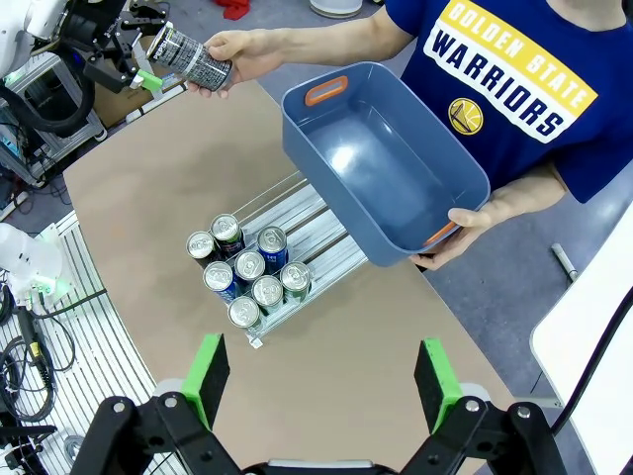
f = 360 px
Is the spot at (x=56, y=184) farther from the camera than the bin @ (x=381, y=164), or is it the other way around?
The spot at (x=56, y=184).
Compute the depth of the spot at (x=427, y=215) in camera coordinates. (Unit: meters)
0.532 m.
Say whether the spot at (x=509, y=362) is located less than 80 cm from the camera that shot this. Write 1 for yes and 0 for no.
0
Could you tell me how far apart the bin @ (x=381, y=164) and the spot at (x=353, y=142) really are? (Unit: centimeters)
5.9 cm.
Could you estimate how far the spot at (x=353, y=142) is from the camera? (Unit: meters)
0.567 m.
